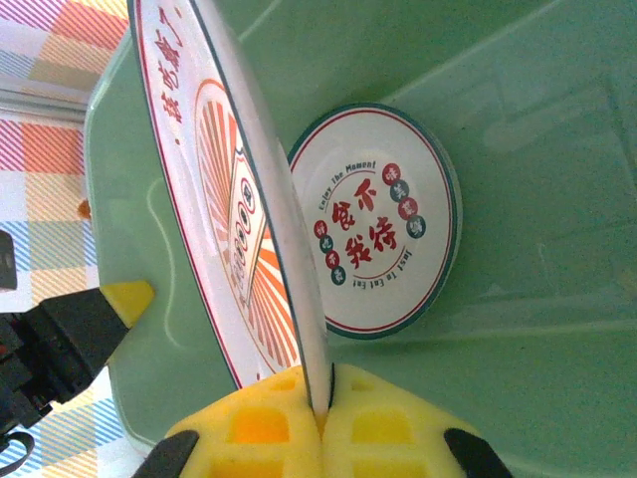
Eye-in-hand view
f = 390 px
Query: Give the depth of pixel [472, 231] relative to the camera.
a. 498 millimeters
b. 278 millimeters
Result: b
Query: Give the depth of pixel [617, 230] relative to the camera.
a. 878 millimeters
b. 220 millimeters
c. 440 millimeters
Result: b
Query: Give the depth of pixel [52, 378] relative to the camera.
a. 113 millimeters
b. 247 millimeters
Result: b
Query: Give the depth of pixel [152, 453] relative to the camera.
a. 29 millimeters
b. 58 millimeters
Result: b
